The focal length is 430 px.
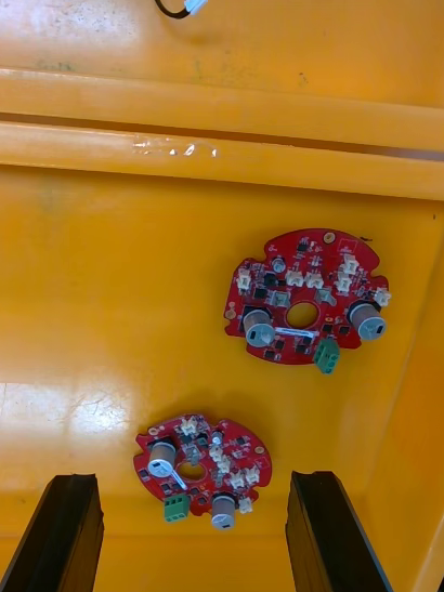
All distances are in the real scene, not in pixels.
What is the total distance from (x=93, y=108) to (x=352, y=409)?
9.62 inches

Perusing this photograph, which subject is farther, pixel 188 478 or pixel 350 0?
pixel 188 478

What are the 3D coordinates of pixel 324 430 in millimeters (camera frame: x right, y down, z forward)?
(70, 92, 297)

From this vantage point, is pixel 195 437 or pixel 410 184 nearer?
pixel 410 184

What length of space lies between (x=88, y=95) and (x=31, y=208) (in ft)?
0.305

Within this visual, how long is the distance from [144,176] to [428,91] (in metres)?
0.152

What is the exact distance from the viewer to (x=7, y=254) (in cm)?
22.5

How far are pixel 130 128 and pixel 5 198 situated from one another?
10.0cm

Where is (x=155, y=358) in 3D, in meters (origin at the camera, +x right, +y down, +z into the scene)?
(-0.041, 0.038, 0.260)

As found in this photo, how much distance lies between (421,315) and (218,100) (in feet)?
0.628

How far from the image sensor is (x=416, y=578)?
27.7 cm

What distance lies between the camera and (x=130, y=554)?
0.307 metres

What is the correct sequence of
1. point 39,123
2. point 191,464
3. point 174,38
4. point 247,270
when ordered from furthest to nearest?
point 191,464
point 247,270
point 174,38
point 39,123

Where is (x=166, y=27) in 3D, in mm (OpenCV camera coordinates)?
(-26, -126, 193)

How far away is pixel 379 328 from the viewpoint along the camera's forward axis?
0.788 feet

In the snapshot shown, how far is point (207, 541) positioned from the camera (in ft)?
1.055

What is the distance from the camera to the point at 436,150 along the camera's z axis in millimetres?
169

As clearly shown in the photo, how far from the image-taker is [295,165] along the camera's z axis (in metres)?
0.162

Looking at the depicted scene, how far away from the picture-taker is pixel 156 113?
150mm

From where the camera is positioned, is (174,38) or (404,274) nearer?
(174,38)

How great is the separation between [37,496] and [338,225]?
27.0 cm

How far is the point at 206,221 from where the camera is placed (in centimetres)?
23.1

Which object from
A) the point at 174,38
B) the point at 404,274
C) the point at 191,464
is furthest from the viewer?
the point at 191,464
